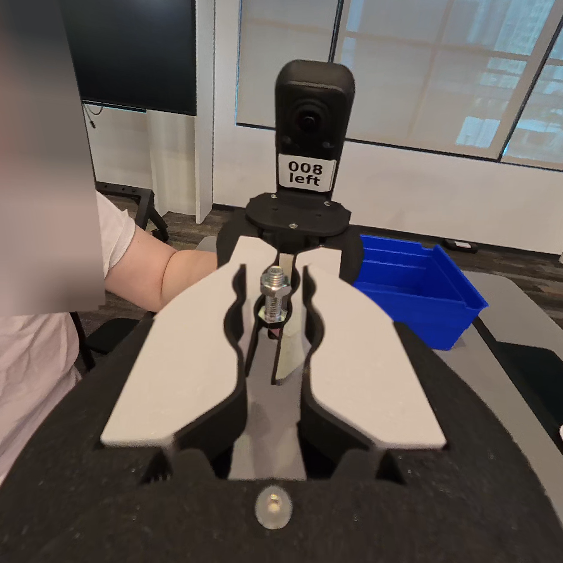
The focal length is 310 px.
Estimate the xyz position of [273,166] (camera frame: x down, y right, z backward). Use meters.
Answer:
(-1.015, -0.070, -2.813)

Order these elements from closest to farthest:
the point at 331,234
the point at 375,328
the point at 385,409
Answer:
the point at 385,409
the point at 375,328
the point at 331,234

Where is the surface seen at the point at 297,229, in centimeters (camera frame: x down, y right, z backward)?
(-3.3, 1.1, -20.3)

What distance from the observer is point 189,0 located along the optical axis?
1.278 m

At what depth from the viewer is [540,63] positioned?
7.879 feet

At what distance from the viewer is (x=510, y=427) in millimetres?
396

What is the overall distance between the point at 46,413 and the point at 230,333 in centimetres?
38.3

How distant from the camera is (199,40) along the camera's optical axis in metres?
2.130

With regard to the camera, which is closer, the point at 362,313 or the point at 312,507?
the point at 312,507

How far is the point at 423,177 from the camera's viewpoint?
277.1cm

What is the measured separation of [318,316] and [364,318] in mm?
14

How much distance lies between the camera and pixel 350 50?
2.445 meters

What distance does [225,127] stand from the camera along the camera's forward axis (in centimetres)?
268.3

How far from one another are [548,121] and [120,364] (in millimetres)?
3548

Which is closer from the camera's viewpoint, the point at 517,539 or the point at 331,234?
the point at 517,539

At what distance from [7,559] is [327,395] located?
0.059 meters

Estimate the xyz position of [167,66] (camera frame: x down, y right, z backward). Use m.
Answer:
(-0.933, -0.493, -1.382)

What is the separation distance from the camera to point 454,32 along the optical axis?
2350mm

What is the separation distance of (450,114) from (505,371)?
278.4cm

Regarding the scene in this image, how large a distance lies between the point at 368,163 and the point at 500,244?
4.933ft

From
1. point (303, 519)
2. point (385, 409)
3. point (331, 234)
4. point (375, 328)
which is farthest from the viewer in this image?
point (331, 234)

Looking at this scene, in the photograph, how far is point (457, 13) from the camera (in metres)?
2.300

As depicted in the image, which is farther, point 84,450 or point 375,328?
point 375,328
